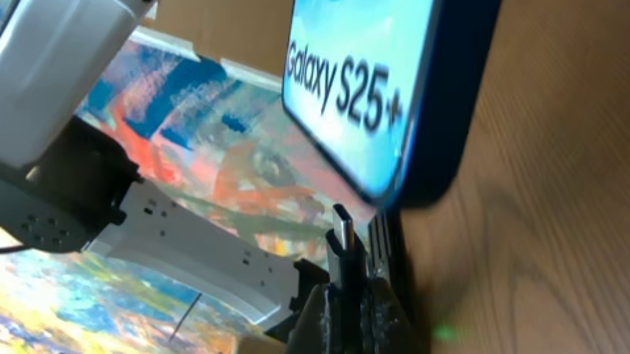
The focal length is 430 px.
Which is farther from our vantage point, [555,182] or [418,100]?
[555,182]

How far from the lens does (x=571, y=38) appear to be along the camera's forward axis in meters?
0.38

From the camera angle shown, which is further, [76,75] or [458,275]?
[458,275]

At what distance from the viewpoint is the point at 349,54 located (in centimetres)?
6.6

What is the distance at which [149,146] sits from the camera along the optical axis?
3.570 ft

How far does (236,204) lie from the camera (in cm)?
119.3

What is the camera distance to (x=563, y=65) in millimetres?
385

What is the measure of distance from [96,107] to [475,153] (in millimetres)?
898

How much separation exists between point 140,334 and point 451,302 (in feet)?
5.17

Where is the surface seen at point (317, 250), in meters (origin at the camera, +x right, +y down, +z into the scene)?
(0.010, 0.219, 1.291)

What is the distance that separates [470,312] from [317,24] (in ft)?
1.32

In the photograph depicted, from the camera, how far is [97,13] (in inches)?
9.25

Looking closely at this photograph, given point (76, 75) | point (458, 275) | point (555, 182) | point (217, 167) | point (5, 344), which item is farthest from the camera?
point (5, 344)

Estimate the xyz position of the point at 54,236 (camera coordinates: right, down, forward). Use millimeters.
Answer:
(-194, 44, 329)

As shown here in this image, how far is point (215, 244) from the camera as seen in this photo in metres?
0.41

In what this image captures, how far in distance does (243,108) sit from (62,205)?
693mm

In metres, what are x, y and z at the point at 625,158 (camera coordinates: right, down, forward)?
(0.227, -0.013, 0.297)

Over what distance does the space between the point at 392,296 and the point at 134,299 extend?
5.447ft

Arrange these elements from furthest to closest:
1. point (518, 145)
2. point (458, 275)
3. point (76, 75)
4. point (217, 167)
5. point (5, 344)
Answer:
1. point (5, 344)
2. point (217, 167)
3. point (458, 275)
4. point (518, 145)
5. point (76, 75)

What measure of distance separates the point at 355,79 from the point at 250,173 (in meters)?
1.07

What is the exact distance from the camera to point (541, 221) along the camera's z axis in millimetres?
360

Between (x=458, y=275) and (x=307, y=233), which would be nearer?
(x=458, y=275)

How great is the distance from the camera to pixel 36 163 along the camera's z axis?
31.4cm
